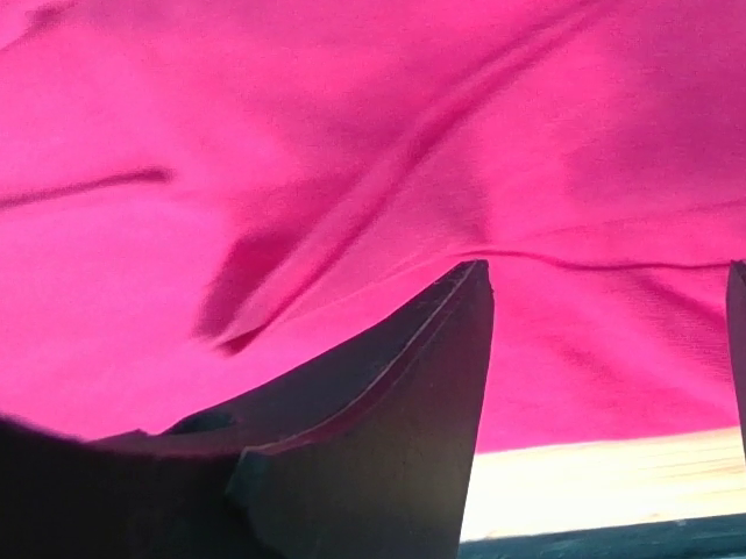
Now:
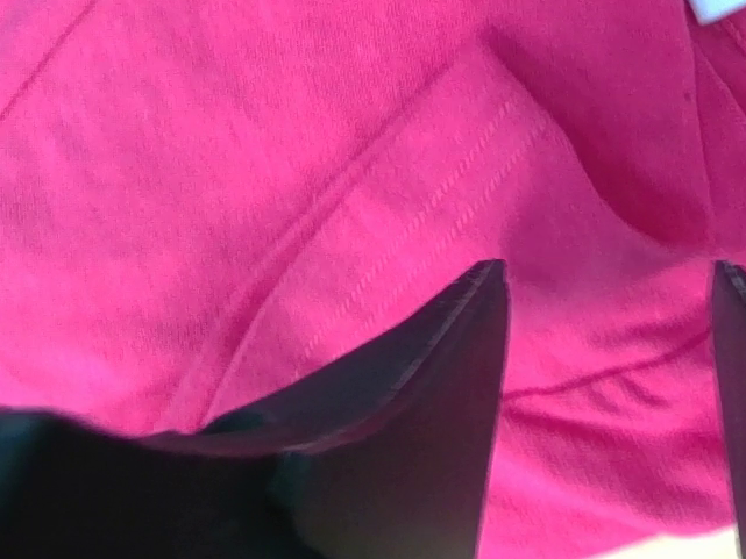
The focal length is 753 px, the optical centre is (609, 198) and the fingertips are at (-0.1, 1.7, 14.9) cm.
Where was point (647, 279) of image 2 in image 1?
out of view
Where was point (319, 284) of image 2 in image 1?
[515, 115]
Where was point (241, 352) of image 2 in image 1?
[425, 164]
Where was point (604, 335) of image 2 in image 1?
out of view
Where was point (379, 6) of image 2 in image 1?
out of view
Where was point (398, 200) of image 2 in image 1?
[619, 52]
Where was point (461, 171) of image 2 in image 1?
[693, 38]
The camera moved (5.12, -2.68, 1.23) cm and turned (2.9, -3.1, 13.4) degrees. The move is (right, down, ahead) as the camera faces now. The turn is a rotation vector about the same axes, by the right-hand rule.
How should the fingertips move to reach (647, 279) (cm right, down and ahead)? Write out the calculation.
Same point in image 1: out of view, so can't triangulate
Depth ≈ 16.5 cm
Right of the camera = (x - centre x) · depth / focal length = (647 - 609) · 16.5 / 753 = 0.8 cm
Down from the camera = (y - centre y) · depth / focal length = (279 - 198) · 16.5 / 753 = 1.8 cm
Offset = (right, down, depth) - fingertips = (0.8, 1.8, 16.5) - (-0.1, 1.7, 14.9) = (0.9, 0.1, 1.6) cm
If I closed now, would that point be between the fingertips? maybe
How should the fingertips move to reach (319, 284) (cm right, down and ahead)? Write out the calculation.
Same point in image 1: (515, 115)
Lens distortion: small
With the camera's turn undone = (515, 115) rotated by (-2.9, 3.1, -13.4) degrees = (544, 172)
Parallax in x = 544 - 319 = 225 px
Pixels from centre = 544 - 609 = -65 px
Depth = (focal length · move right - pixels from centre · move ahead) / parallax = (753 · 5.12 - (-65) · 1.23) / 225 = (3855.36 - (-79.95)) / 225 = 3935.31 / 225 = 17.5 cm
Right of the camera = (x - centre x) · depth / focal length = (319 - 609) · 17.5 / 753 = -6.7 cm
Down from the camera = (y - centre y) · depth / focal length = (284 - 198) · 17.5 / 753 = 2.0 cm
Offset = (right, down, depth) - fingertips = (-6.7, 2.0, 17.5) - (-0.1, 1.7, 14.9) = (-6.6, 0.3, 2.6) cm
If I closed now, would that point be between the fingertips? no
